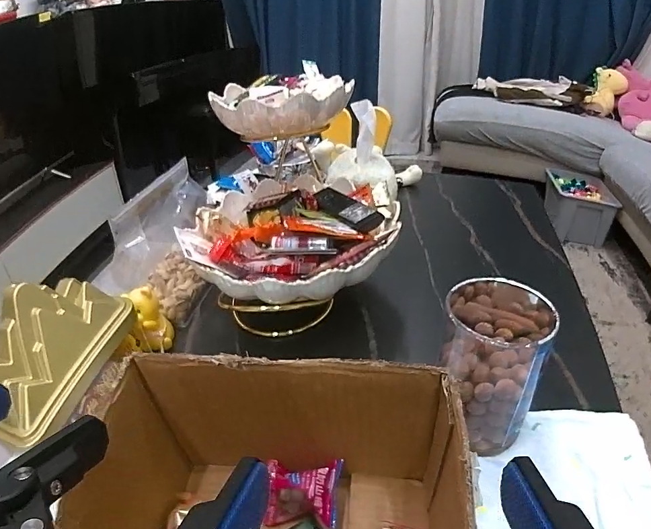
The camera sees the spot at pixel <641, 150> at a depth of 1331 mm.
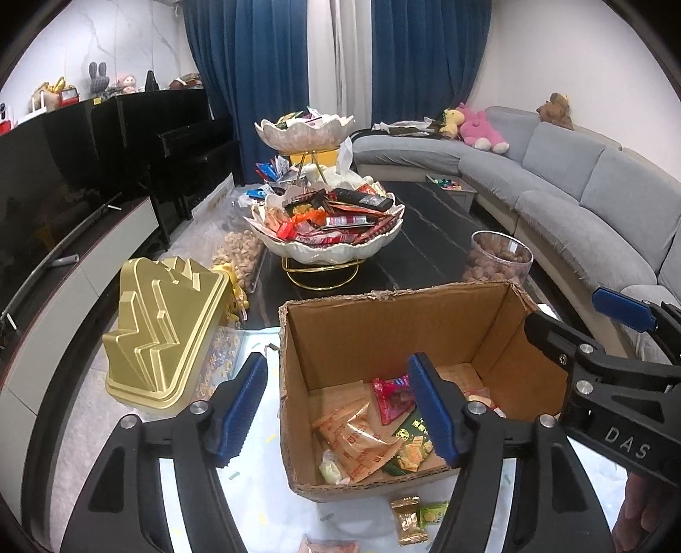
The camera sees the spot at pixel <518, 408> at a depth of 216 mm.
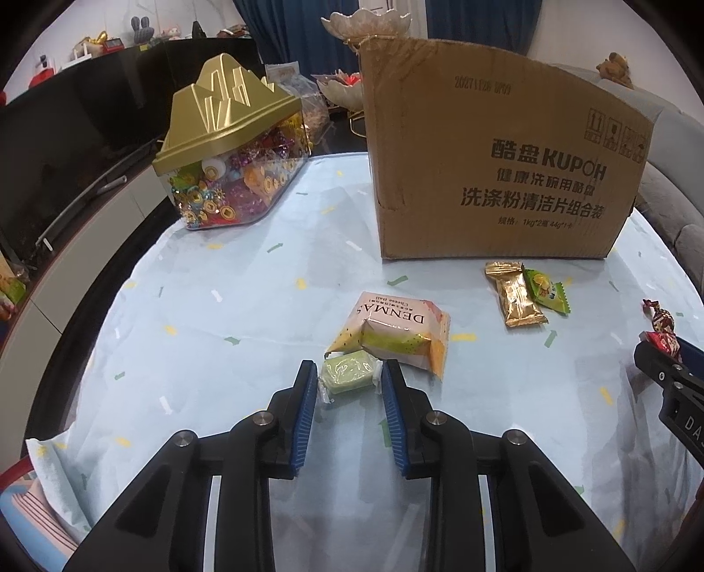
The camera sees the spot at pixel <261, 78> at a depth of 260 mm.
